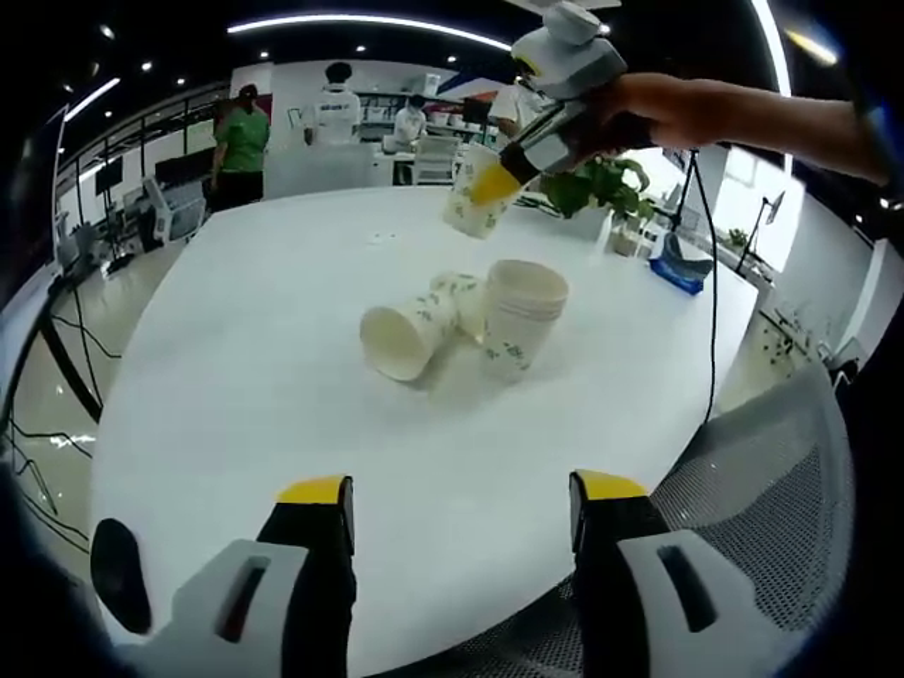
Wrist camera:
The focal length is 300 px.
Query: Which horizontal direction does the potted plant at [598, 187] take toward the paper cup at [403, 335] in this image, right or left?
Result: left
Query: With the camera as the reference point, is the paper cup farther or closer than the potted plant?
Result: closer
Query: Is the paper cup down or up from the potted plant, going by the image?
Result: down
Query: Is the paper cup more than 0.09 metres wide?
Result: no
